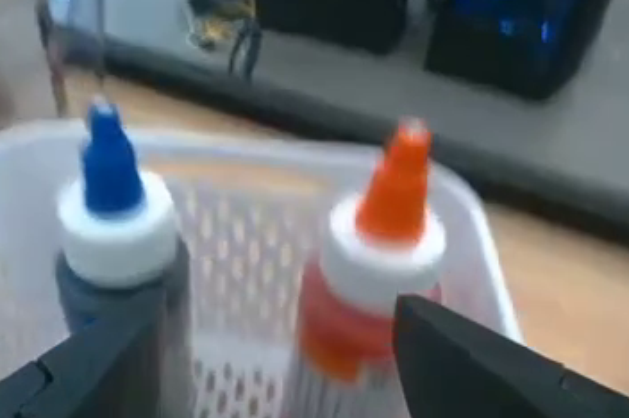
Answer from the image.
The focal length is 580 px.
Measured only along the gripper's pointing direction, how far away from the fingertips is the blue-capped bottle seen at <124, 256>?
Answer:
2.5 cm.
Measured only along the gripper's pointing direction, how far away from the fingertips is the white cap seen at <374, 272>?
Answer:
2.0 cm.
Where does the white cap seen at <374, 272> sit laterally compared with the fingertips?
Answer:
2.0 cm to the right.
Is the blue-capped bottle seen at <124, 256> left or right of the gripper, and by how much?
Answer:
3.6 cm to the left.
